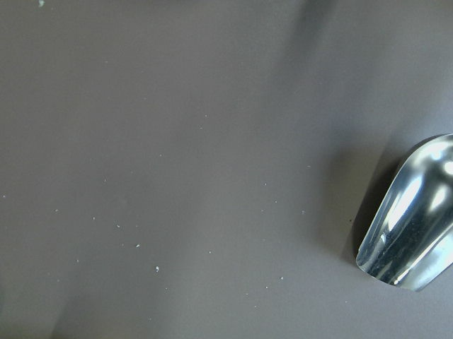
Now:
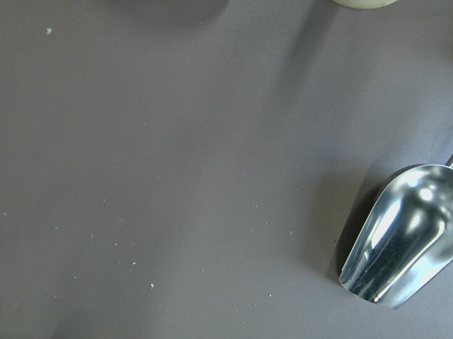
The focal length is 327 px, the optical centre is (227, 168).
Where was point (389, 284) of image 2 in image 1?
[409, 266]
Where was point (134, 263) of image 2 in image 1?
[138, 245]
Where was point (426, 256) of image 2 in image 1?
[450, 235]
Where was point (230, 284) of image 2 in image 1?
[239, 266]
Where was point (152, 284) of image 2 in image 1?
[157, 267]
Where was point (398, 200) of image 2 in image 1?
[419, 175]
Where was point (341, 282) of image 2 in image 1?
[358, 264]
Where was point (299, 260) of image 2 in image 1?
[312, 241]
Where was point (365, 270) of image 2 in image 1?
[383, 252]
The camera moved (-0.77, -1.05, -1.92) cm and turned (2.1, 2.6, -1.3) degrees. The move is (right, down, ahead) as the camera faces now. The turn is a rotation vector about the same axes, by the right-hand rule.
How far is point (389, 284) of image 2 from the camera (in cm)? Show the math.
Match in image 1: (409, 266)
Lens distortion: small
Without the rotation = (409, 266) rotated by (-2.1, -2.6, 1.3) degrees = (390, 281)
Disparity in y = 281 − 284 = -3 px, too small to triangulate
Depth ≈ 31.4 cm
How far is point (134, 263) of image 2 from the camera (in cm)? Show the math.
Match in image 1: (138, 245)
Lens distortion: small
Without the rotation = (138, 245) rotated by (-2.1, -2.6, 1.3) degrees = (119, 257)
Disparity in x = 119 − 134 = -15 px
Pixels from centre = 119 − 227 = -108 px
Depth = (focal length × move right − pixels from centre × move ahead) ÷ disparity = (327 × (-0.77) − (-108) × (-1.92)) ÷ (-15) = (-251.79 − 207.36) ÷ (-15) = -459.15 ÷ (-15) = 30.6 cm
